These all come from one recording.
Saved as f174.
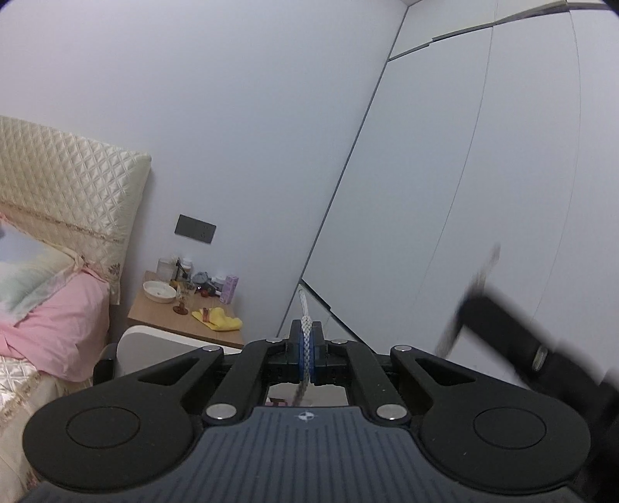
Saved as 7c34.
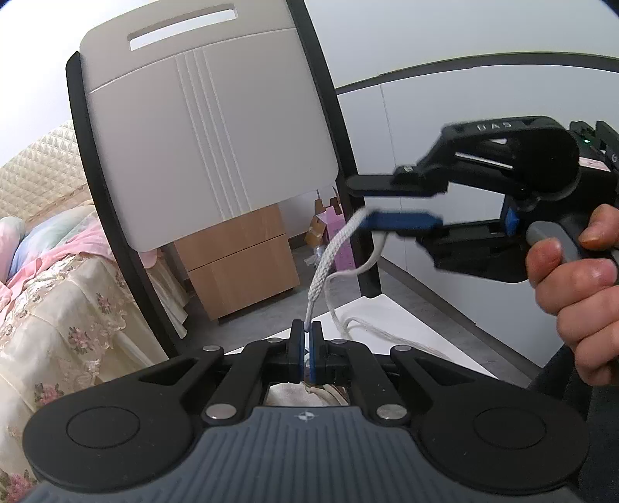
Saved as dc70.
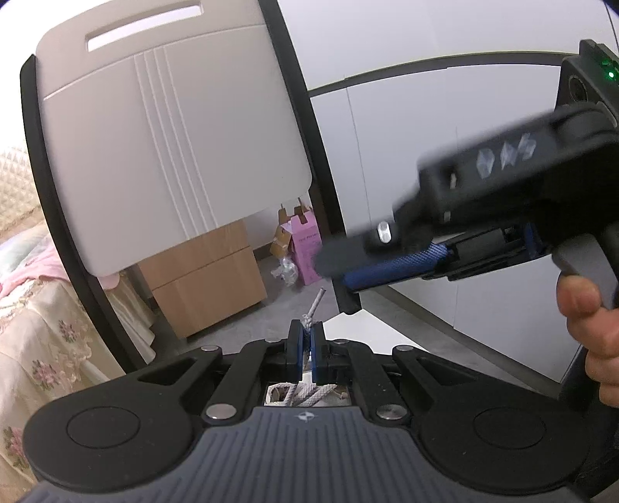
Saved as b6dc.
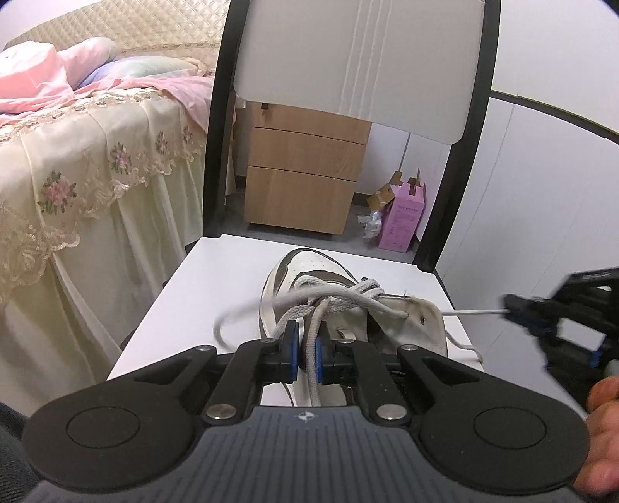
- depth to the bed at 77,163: 28.1cm.
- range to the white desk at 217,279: 31.6cm.
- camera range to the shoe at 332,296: 15.7cm.
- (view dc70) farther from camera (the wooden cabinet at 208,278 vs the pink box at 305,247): The pink box.
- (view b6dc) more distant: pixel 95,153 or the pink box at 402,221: The pink box at 402,221.
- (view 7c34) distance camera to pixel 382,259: 116.7cm.
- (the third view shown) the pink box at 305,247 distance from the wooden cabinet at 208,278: 43.6cm.
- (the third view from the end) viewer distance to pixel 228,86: 30.4cm.
